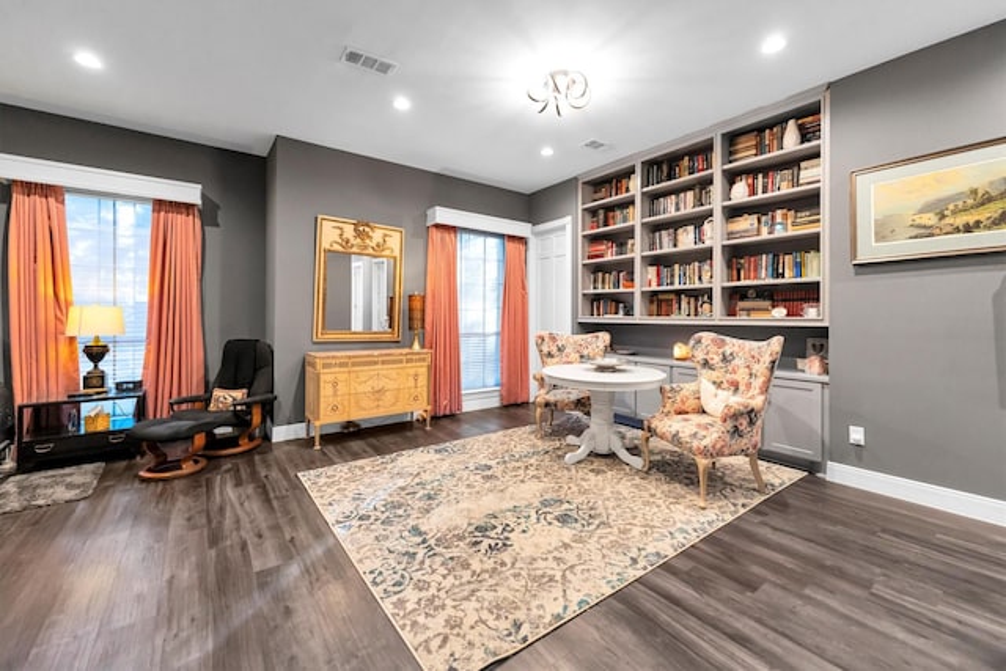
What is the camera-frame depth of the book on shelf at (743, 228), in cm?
365.8
